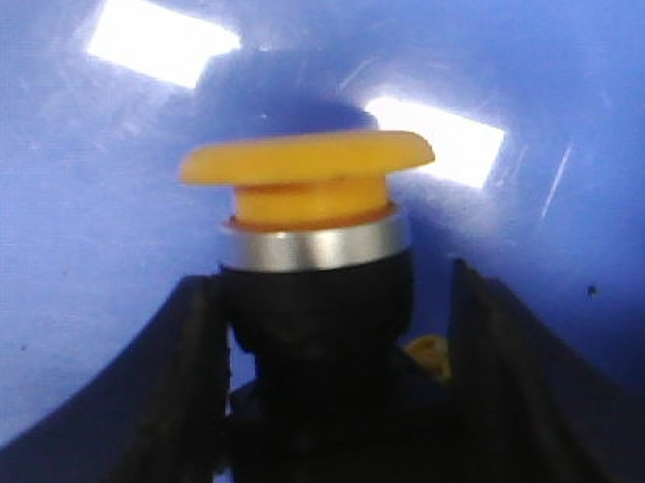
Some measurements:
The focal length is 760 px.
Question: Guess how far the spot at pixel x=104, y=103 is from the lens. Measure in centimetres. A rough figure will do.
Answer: Close to 16 centimetres.

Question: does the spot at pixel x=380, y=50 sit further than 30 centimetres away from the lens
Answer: no

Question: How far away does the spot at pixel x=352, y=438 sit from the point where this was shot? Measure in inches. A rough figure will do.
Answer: About 4 inches.

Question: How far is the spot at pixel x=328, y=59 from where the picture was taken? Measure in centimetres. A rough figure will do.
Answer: Around 15 centimetres.

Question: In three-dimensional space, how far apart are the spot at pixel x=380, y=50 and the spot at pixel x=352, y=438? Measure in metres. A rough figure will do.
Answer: ~0.08 metres

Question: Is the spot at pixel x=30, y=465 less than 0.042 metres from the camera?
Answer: no

